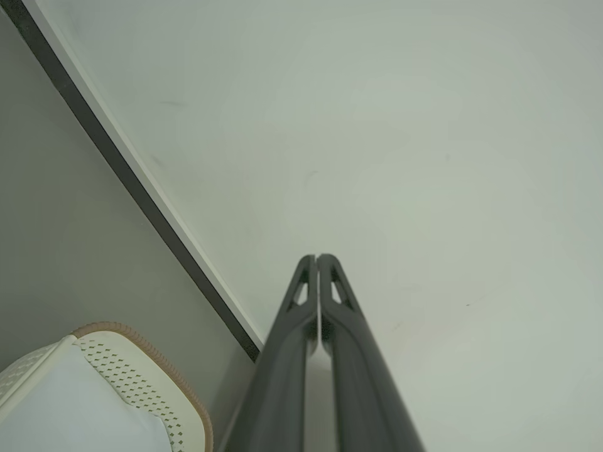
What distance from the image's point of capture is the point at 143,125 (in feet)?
1.912

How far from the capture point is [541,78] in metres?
0.452

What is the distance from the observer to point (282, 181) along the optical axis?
595mm

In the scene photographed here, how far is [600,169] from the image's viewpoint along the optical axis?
49.7 centimetres

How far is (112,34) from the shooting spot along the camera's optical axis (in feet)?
1.687

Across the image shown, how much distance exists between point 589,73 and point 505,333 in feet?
1.814

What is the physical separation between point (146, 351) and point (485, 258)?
2.073 ft

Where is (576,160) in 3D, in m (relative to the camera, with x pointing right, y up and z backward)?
(0.470, 0.113, -0.496)

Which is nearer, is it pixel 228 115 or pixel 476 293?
pixel 228 115

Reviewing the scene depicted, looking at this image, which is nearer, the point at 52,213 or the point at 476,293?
the point at 52,213

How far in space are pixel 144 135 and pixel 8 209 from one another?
0.815 feet

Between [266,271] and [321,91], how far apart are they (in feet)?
1.316

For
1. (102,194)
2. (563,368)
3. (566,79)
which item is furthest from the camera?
(563,368)

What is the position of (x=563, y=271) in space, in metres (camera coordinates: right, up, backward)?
(0.543, -0.094, -0.595)

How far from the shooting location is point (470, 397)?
814 mm

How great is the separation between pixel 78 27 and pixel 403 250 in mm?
711

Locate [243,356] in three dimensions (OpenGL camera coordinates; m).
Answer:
(-0.160, -0.363, -0.838)

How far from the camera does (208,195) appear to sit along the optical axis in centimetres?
63.4

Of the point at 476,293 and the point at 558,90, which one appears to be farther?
the point at 476,293

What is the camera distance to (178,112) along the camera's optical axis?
561 millimetres

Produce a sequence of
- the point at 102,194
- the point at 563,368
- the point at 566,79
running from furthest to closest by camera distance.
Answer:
the point at 563,368, the point at 102,194, the point at 566,79

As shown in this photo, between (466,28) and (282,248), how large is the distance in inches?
19.58

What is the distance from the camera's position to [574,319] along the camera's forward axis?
642 millimetres
